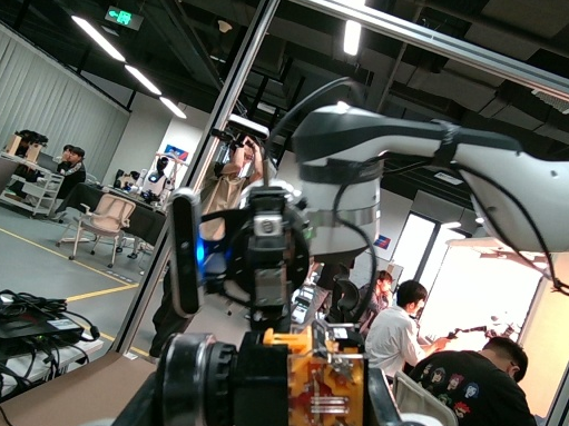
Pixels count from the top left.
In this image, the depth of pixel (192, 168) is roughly 1.20 m.
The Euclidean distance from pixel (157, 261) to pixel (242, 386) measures 1.19 m.
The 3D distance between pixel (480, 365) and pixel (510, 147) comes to 1.55 m.
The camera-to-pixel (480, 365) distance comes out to 1.71 m.
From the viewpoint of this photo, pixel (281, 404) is 0.13 m away.
